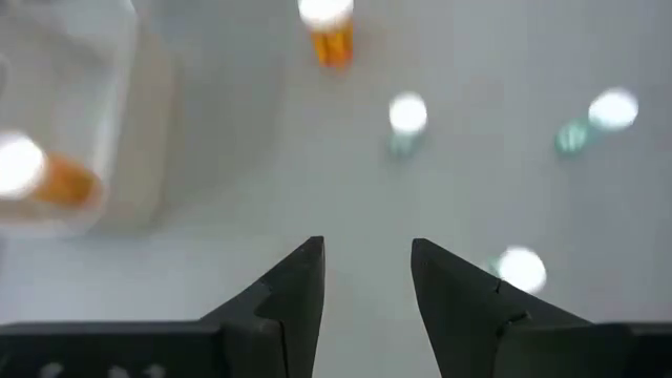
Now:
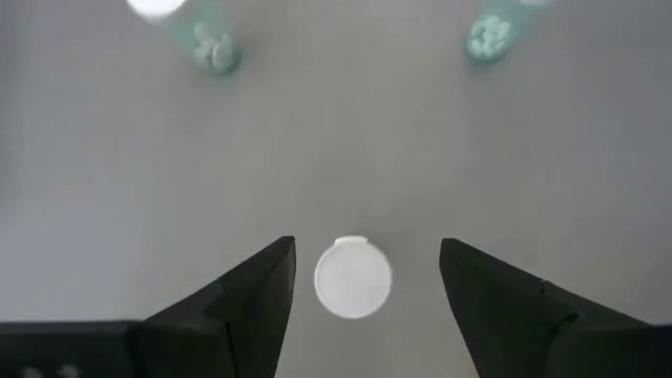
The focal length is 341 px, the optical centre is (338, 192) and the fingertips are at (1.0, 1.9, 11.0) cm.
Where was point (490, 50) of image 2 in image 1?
[573, 147]
